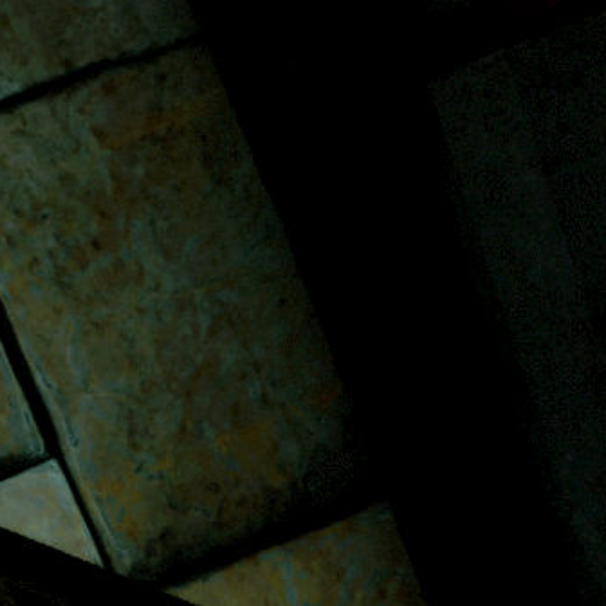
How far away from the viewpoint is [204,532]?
78cm

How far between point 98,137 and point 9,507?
480mm

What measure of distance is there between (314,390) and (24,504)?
0.40m

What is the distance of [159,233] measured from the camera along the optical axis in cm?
70

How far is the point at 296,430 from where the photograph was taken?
793 millimetres

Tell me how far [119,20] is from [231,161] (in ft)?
0.71

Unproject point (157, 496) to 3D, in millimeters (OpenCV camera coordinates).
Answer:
(-192, 253, 752)

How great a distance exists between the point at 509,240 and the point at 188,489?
1.61ft

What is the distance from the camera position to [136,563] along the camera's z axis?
2.48 ft

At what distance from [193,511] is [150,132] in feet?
1.62

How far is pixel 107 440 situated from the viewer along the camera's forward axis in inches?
28.4

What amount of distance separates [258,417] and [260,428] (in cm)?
1

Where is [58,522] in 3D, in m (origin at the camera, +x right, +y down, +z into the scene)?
(-0.31, 0.28, 0.72)

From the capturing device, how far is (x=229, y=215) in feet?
2.37

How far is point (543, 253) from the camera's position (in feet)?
2.01

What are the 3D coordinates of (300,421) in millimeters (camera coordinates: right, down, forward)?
(-9, 155, 793)

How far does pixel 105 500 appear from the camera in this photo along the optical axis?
73 centimetres

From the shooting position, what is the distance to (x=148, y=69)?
0.67 metres
